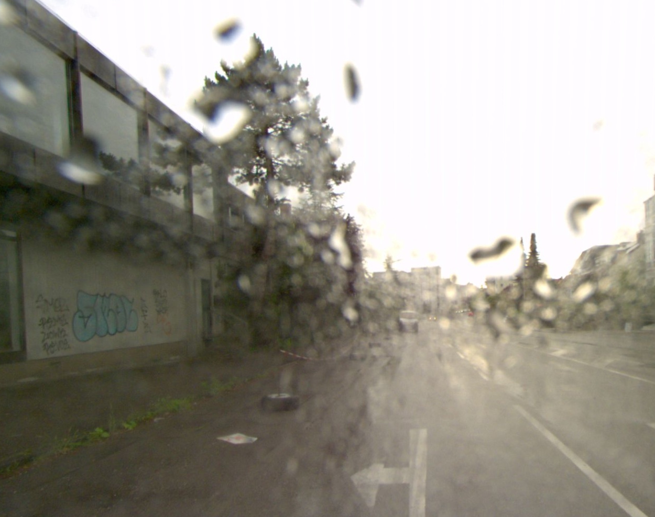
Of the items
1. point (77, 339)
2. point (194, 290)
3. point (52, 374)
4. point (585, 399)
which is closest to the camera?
point (585, 399)

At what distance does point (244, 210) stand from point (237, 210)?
0.61 metres

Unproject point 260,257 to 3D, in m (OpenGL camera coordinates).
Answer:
(-2.73, -0.05, -22.37)

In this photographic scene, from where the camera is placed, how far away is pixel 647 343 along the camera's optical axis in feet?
64.7

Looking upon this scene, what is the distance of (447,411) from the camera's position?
7.74 meters

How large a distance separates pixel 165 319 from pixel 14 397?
7005 mm

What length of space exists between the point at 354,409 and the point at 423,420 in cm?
167

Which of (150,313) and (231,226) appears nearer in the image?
(150,313)

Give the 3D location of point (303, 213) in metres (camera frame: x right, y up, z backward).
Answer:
(-1.28, 3.04, -35.06)

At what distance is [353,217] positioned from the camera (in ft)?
101

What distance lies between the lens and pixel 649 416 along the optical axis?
6.37 meters

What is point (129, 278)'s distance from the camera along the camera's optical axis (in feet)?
49.5

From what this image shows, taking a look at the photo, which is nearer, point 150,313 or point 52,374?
point 52,374

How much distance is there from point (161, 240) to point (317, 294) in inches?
391

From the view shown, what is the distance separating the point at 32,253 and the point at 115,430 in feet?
20.5

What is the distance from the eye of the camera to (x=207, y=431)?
712 cm

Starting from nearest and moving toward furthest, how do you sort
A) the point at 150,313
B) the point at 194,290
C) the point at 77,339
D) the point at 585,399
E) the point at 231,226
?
the point at 585,399, the point at 77,339, the point at 150,313, the point at 194,290, the point at 231,226

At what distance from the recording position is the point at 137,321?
15.2 metres

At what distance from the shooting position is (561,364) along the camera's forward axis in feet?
42.7

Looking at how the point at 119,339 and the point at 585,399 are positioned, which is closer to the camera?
the point at 585,399

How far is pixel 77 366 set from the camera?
12.7 meters

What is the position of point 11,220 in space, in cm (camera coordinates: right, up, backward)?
(-593, 63, -1079)

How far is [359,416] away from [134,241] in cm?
862
